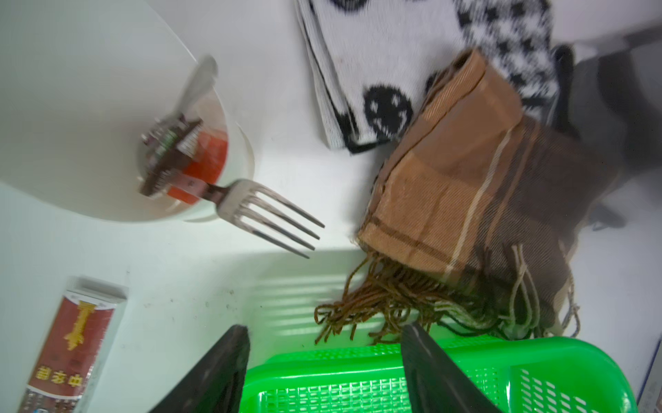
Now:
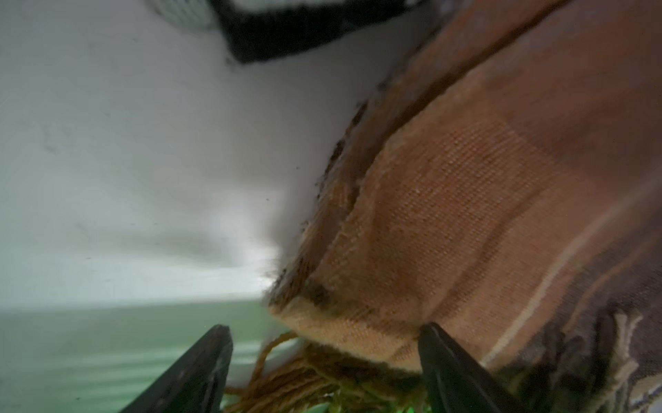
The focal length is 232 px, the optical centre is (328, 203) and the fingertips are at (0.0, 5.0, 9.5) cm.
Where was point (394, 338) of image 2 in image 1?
[407, 244]
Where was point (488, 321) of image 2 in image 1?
[445, 240]
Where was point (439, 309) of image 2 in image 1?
[422, 233]
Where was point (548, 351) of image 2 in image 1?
[481, 262]
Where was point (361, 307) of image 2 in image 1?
[392, 229]
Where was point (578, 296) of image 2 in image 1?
[488, 235]
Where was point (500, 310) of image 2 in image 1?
[449, 235]
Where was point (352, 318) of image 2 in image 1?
[389, 233]
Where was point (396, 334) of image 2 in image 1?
[407, 242]
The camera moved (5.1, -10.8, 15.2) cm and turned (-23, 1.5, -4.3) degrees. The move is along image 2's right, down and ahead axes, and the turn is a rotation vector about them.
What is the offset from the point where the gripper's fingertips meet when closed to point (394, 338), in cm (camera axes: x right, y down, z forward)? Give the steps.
Same point in image 1: (407, 244)
Lens distortion: small
Without the rotation = (407, 244) rotated by (23, -1.5, 4.3) degrees = (401, 155)
Shift in y = 155 - 338 = -183 px
Pixels from centre = 155 - 203 = -48 px
Depth = (focal length · move down - pixels from centre · move ahead) / shift = (232 · (-10.8) - (-48) · 15.2) / (-183) = (-2505.6 - (-729.6)) / (-183) = -1776 / (-183) = 9.7 cm
Right of the camera ≈ 2.8 cm
Down from the camera ≈ 5.3 cm
Offset = (right, down, depth) - fingertips = (2.8, 5.3, 9.7) - (0.0, 5.0, 9.5) = (2.8, 0.3, 0.2) cm
Between the fingers? maybe
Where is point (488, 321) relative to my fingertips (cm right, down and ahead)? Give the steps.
Same point in image 1: (445, 240)
Lens distortion: small
Without the rotation = (445, 240) rotated by (23, -1.5, 4.3) degrees = (439, 154)
Shift in y = 154 - 321 = -167 px
Pixels from centre = 154 - 203 = -49 px
Depth = (focal length · move down - pixels from centre · move ahead) / shift = (232 · (-10.8) - (-49) · 15.2) / (-167) = (-2505.6 - (-744.8)) / (-167) = -1760.8 / (-167) = 10.5 cm
Right of the camera ≈ 7.3 cm
Down from the camera ≈ 5.0 cm
Offset = (right, down, depth) - fingertips = (7.3, 5.0, 10.5) - (0.0, 5.0, 9.5) = (7.3, 0.0, 1.0) cm
Between the fingers? no
